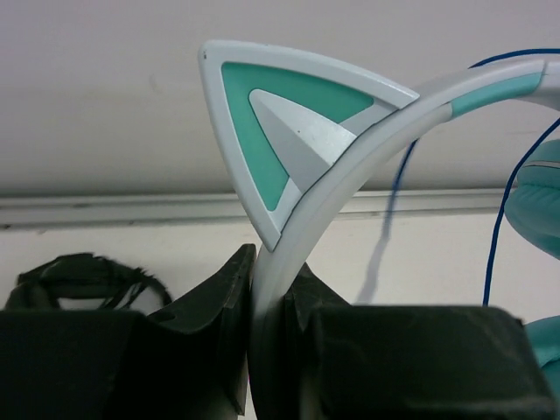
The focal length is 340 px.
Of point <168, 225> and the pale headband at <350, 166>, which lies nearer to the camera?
The pale headband at <350, 166> is closer to the camera.
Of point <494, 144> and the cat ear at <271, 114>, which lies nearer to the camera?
The cat ear at <271, 114> is closer to the camera.
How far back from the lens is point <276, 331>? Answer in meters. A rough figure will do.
Its depth is about 0.10 m.
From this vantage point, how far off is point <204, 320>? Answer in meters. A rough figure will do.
About 0.07 m from the camera.
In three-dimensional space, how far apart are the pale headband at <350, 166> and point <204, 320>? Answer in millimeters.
It comes to 53 mm.
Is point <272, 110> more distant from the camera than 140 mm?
nope
